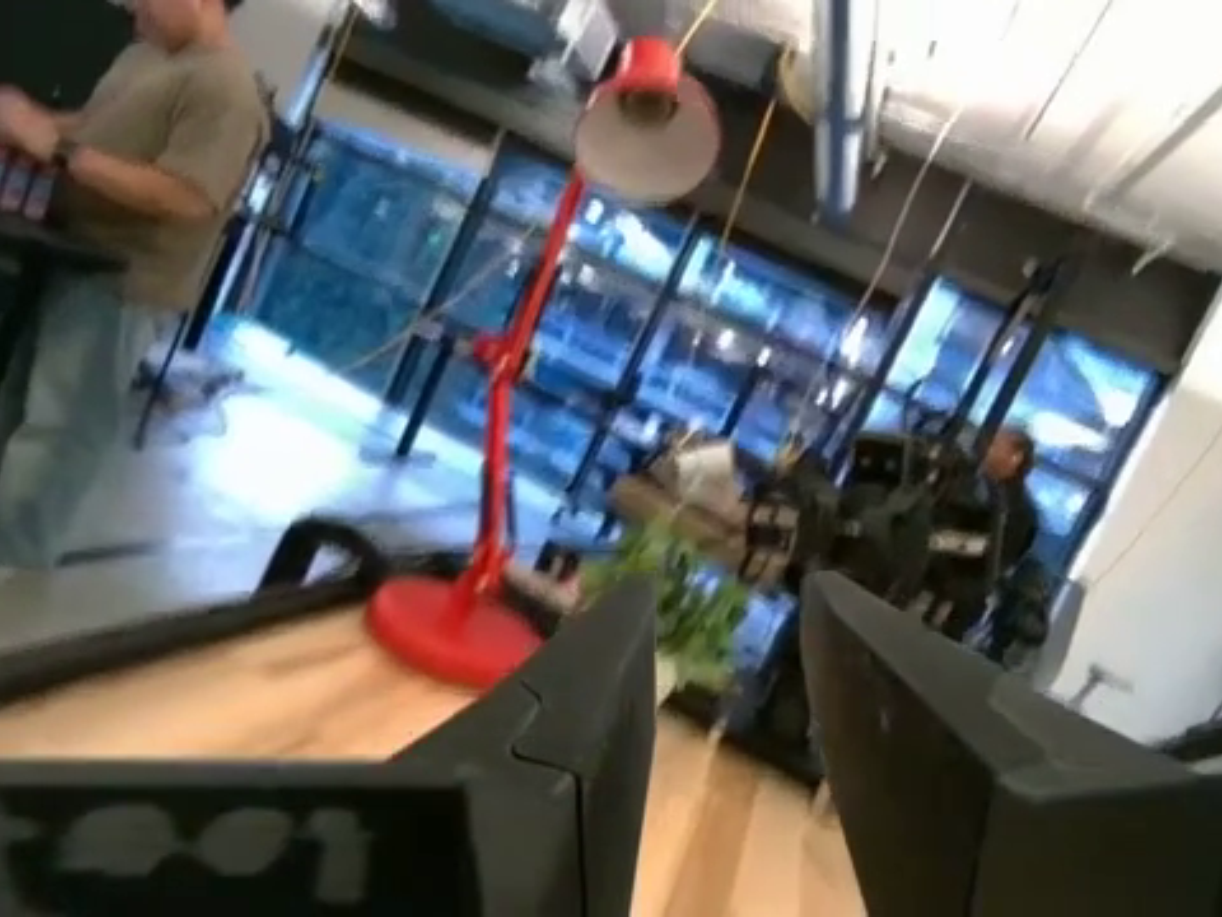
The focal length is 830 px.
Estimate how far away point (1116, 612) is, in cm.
397.2
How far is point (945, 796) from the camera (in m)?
0.066
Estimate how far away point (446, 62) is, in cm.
506.6
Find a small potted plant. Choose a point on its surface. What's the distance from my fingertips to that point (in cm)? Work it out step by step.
Where the fingertips would meet: pixel (738, 611), depth ≈ 11.0 cm
Small potted plant: pixel (703, 597), depth ≈ 70.9 cm
Ahead = object depth - fingertip depth = 70.9 - 11.0 = 59.9 cm
Right of the fingertips ≈ 2.6 cm
Down from the fingertips ≈ 9.3 cm
Distance = sqrt(ahead^2 + right^2 + down^2) = sqrt(59.9^2 + 2.6^2 + 9.3^2) = 60.7 cm
